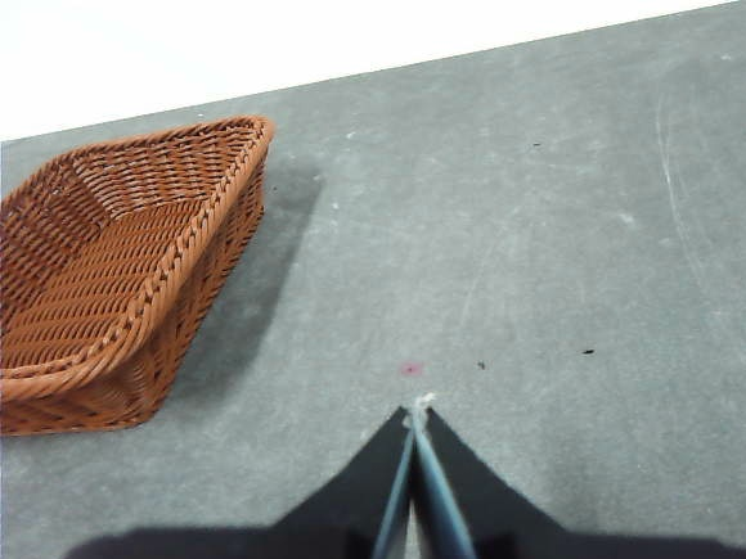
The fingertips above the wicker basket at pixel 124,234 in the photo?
No.

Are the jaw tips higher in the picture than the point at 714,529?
Yes.

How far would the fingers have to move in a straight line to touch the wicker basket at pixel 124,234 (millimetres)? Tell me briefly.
399 millimeters, roughly.

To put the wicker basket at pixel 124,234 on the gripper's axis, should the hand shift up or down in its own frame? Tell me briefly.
Move down.

